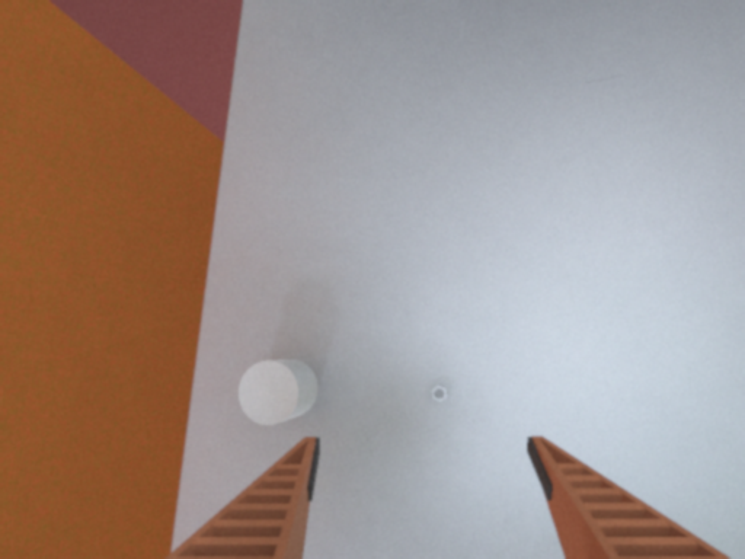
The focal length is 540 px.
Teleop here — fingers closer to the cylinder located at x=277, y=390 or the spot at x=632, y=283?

The cylinder located at x=277, y=390

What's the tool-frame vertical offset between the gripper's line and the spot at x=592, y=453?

Down by 12.9 cm

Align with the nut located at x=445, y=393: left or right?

Right

